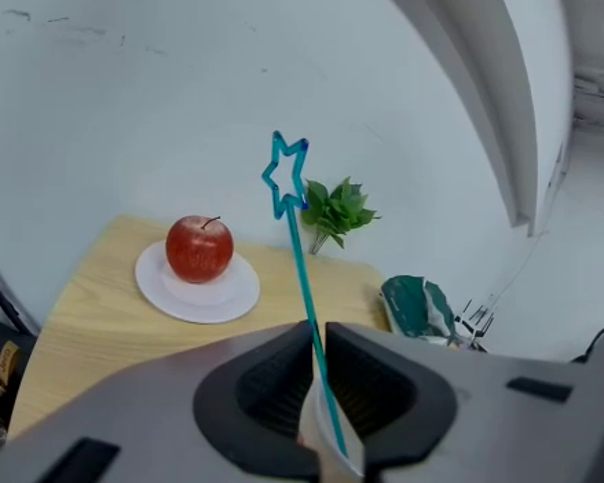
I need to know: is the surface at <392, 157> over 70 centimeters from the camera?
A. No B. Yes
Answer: A. No
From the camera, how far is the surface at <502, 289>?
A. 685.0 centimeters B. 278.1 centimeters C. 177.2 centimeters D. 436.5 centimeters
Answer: C. 177.2 centimeters
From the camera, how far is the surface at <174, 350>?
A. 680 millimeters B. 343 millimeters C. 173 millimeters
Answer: C. 173 millimeters
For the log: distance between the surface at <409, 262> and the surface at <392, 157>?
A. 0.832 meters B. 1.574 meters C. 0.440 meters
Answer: C. 0.440 meters
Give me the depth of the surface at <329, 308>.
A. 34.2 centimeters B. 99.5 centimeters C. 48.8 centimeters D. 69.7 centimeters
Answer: A. 34.2 centimeters
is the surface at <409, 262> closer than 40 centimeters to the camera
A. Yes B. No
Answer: B. No
